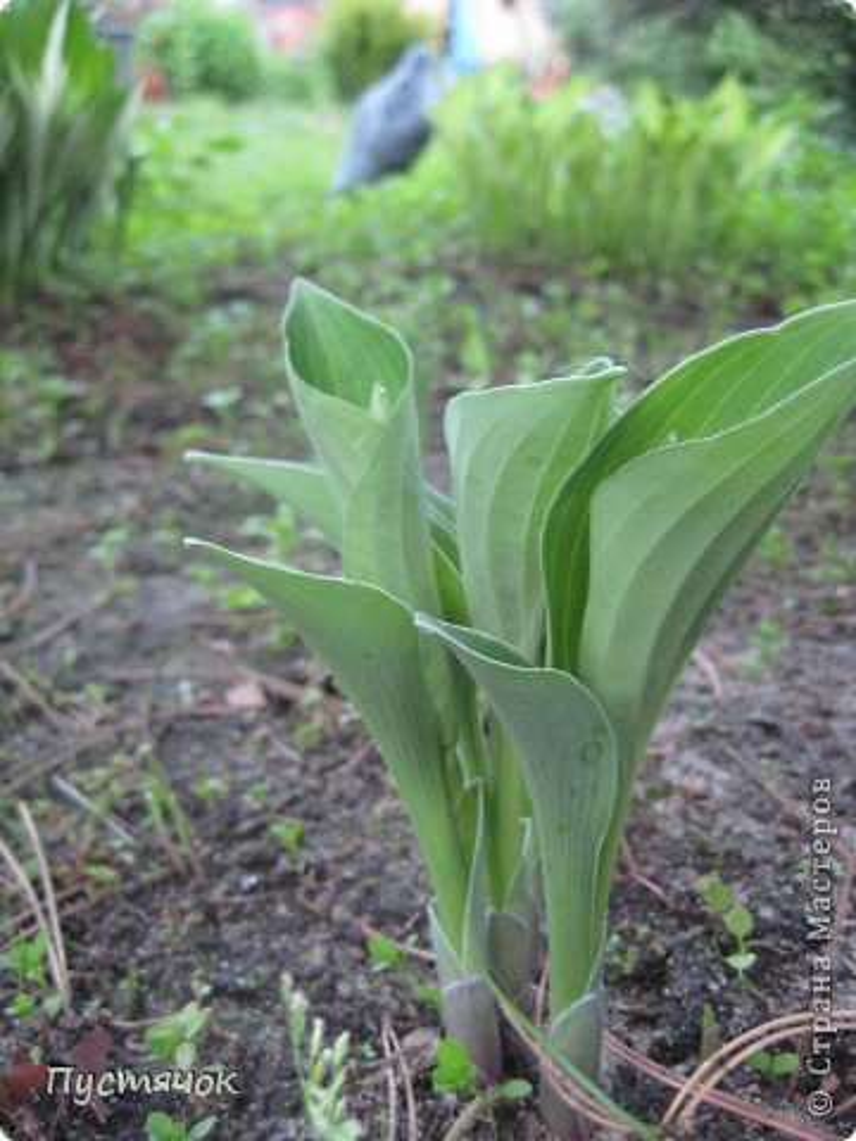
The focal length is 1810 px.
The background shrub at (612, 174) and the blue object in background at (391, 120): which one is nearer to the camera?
the background shrub

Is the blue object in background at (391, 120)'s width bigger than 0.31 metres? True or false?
false

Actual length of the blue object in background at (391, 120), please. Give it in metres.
approx. 0.37 metres

